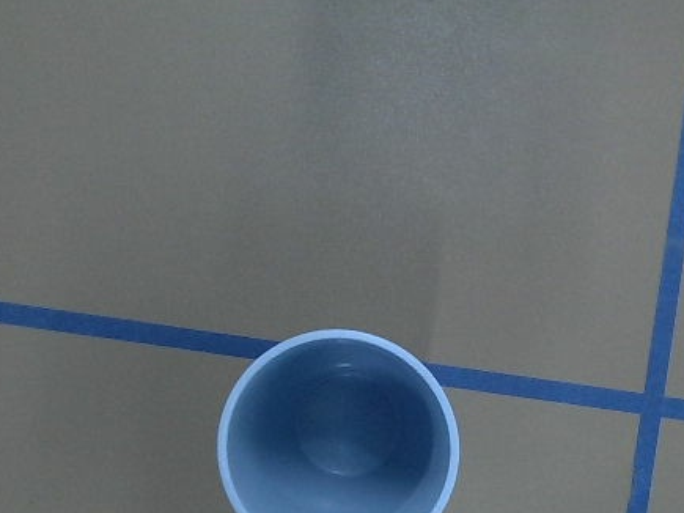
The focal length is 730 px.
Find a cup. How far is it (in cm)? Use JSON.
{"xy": [337, 447], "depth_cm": 34.3}
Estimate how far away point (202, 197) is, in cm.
34.1
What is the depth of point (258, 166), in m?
0.342
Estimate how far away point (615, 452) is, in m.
0.349
